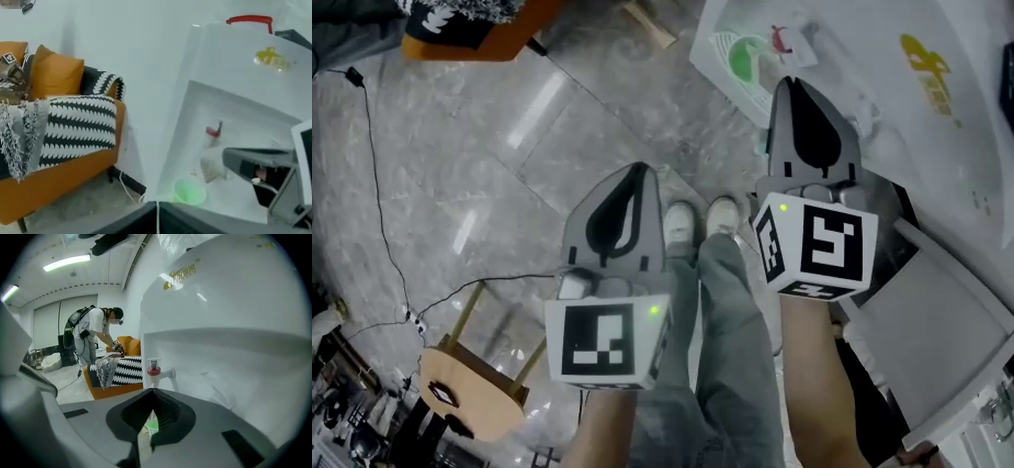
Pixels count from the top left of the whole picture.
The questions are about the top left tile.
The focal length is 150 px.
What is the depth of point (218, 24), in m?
0.203
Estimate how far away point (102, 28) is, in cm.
70.6
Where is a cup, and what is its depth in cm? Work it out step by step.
Position in the image: (188, 191)
Opposite edges: (173, 191), (206, 191)
Apparent span = 206 - 173 = 33 px
Physical span ≈ 7.1 cm
Depth = focal length * physical span / apparent span = 150 * 7.1 / 33 = 32.3 cm
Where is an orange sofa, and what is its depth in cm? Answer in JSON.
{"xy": [39, 176], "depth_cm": 43.7}
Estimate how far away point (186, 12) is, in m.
0.504
